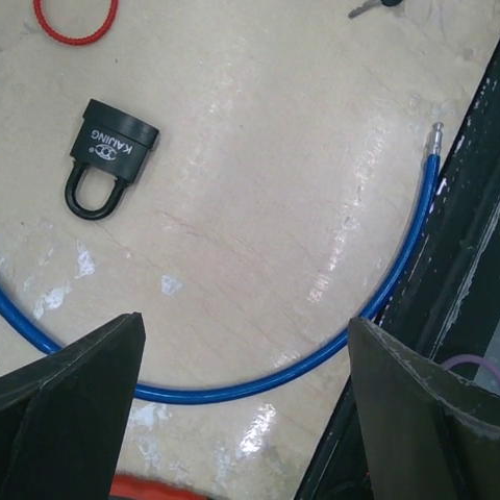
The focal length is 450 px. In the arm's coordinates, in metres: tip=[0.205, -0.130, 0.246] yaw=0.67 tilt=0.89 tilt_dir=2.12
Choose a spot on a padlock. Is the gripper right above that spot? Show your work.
Padlock: at (108, 156)
Where the gripper would land: (214, 292)
Offset right in the picture ≈ -0.083 m
Offset up in the picture ≈ 0.105 m
Picture right, in the arm's axes = (cos(yaw), sin(yaw)) = (cos(0.67), sin(0.67)) = (0.784, 0.621)
Picture up, in the arm's axes = (-sin(yaw), cos(yaw)) = (-0.621, 0.784)
Move = offset right × picture right + offset up × picture up = -0.083 × (0.784, 0.621) + 0.105 × (-0.621, 0.784) = (-0.130, 0.031) m
Target = tip + move = (0.205, -0.130) + (-0.130, 0.031) = (0.075, -0.099) m
Distance to move = √((-0.130)² + 0.031²) = 0.134 m
Lined up (within 0.02 m)? 0.134 ≥ 0.02, so no
